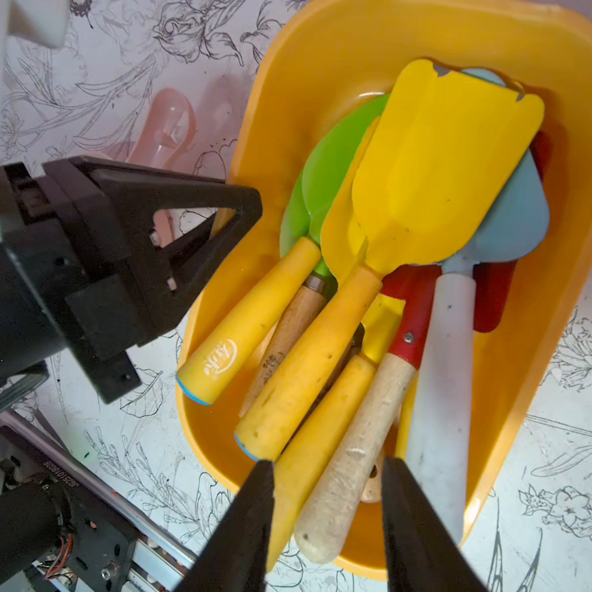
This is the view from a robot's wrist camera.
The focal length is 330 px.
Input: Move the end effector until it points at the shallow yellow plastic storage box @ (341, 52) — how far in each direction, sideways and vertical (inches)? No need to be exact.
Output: Move 0 in to the right and 4 in up to align with the shallow yellow plastic storage box.
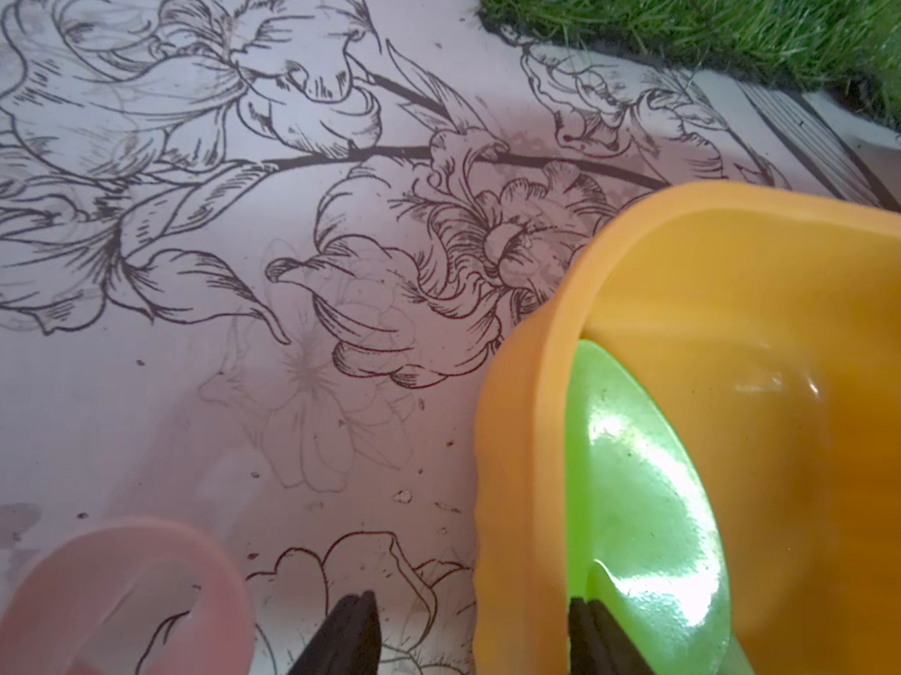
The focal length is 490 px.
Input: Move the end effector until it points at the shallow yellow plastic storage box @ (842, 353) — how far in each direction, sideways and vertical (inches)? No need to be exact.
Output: Move 4 in to the right and 1 in up to align with the shallow yellow plastic storage box.
